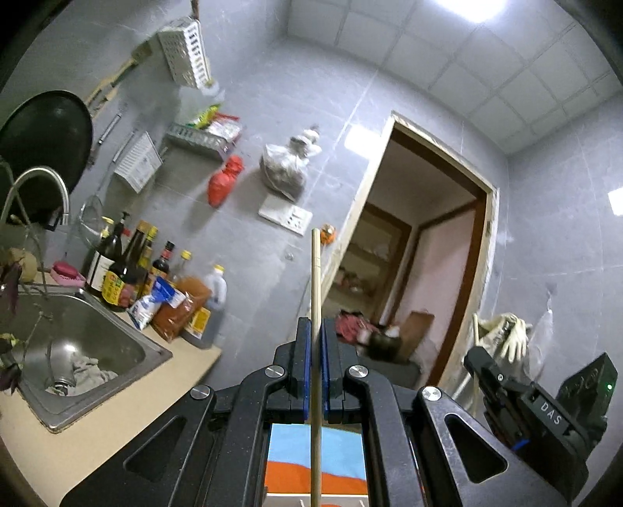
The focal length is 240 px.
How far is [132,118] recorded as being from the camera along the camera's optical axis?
1.512 ft

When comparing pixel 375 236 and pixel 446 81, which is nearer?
pixel 446 81

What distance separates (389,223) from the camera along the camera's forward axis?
88.21 inches

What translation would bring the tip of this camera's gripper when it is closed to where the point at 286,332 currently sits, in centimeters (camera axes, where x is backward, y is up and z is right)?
(-63.9, -19.5, -8.7)

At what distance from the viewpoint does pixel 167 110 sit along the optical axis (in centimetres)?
58.8

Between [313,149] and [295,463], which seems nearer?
[295,463]

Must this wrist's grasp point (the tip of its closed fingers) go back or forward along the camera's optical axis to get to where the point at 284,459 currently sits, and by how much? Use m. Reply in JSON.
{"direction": "forward", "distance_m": 0.153}

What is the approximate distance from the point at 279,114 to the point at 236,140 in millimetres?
220

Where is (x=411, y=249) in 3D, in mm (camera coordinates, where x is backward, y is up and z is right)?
(-2151, 133, 939)

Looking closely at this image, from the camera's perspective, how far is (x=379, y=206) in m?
2.234

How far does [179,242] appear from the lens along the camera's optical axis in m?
0.737

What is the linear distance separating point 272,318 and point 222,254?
0.272m

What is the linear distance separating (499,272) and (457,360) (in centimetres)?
49.9

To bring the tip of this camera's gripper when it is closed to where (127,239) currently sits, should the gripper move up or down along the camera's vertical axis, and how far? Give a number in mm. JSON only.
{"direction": "up", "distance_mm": 107}

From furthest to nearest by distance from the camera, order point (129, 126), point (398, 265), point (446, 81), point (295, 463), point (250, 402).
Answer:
1. point (398, 265)
2. point (446, 81)
3. point (129, 126)
4. point (295, 463)
5. point (250, 402)

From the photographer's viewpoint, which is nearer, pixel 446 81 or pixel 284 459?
pixel 284 459

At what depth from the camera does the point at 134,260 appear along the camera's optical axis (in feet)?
1.760

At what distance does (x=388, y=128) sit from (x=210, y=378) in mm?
1260

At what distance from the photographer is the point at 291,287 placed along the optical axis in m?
0.789

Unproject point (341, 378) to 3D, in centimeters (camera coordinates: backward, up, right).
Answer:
(-7.7, -4.0, 1.0)

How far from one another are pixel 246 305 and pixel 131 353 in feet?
1.342

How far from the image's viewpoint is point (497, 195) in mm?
1024

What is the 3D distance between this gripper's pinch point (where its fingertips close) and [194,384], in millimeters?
440

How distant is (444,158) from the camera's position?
1035 millimetres

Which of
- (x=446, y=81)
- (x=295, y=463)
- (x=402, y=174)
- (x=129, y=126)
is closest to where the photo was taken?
(x=295, y=463)

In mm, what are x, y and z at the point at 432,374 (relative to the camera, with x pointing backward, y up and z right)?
(-968, -541, 580)

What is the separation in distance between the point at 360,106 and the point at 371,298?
5.614ft
